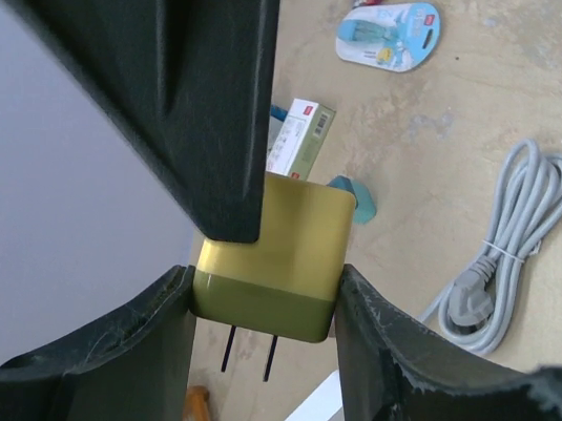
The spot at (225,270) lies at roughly 12 cm from the camera.
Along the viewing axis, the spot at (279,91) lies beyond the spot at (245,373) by 12 cm.
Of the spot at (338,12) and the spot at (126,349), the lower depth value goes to the spot at (126,349).
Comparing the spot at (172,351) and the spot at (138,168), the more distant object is the spot at (138,168).
